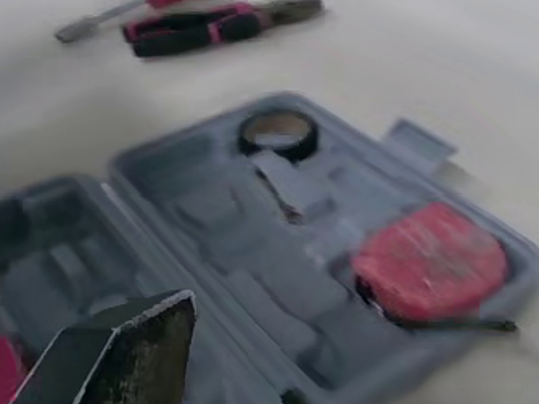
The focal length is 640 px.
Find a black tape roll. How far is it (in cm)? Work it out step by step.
Position in the image: (280, 131)
Edge pixels: (238, 136), (317, 136)
Apparent span = 317 - 238 = 79 px
Actual span ≈ 4.3 cm
Distance from the camera = focal length * actual span / apparent span = 640 * 4.3 / 79 = 34.8 cm
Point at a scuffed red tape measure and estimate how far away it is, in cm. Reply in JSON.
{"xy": [432, 264], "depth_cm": 25.8}
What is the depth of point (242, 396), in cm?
21.5
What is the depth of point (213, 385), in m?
0.222
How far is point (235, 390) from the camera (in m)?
0.218
